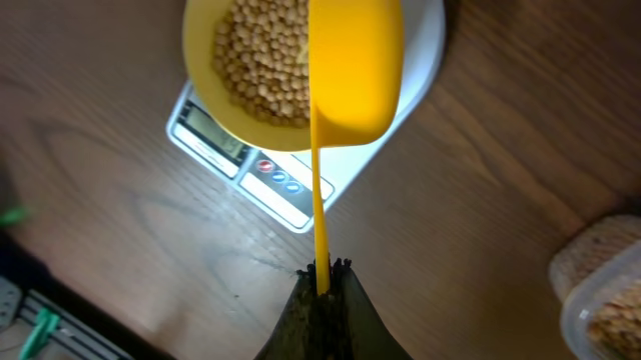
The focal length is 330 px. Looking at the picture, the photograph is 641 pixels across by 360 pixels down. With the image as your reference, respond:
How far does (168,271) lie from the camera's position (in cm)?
34.5

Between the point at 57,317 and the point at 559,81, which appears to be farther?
the point at 57,317

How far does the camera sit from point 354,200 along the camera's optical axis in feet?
0.935

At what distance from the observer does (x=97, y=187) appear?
32.8 centimetres

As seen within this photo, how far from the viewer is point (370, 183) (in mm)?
278

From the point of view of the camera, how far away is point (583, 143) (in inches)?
9.47

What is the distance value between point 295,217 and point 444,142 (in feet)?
0.448

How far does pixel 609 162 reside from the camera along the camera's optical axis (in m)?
0.241

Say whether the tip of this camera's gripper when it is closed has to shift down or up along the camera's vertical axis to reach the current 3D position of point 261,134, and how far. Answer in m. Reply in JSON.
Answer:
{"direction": "up", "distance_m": 0.063}

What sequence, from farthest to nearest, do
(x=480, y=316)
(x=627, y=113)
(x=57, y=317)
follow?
(x=57, y=317)
(x=480, y=316)
(x=627, y=113)

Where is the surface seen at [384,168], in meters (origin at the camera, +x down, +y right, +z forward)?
(-0.008, 0.056, 0.272)

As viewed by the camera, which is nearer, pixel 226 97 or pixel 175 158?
pixel 226 97

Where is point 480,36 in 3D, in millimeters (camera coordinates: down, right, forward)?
(-102, 117, 231)

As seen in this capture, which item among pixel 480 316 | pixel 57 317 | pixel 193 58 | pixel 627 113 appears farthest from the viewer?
pixel 57 317

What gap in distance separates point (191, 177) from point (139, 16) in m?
0.143

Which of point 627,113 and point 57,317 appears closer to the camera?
point 627,113

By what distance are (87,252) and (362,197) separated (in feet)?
1.013

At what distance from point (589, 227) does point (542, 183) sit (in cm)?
5.3

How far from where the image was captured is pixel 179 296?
352 mm

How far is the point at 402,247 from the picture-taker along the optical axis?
29.1cm

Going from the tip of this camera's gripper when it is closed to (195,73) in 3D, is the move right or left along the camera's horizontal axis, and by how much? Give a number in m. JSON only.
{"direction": "left", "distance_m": 0.073}

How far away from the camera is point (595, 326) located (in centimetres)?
23.0

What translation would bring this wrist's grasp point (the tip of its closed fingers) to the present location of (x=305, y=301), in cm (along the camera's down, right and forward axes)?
(-0.6, -0.3, -1.8)

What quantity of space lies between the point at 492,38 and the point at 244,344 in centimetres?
37.2

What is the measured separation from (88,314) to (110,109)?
250 millimetres

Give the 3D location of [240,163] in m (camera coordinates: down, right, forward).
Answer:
(-0.013, -0.064, 0.274)

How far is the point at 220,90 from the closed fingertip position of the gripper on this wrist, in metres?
0.158
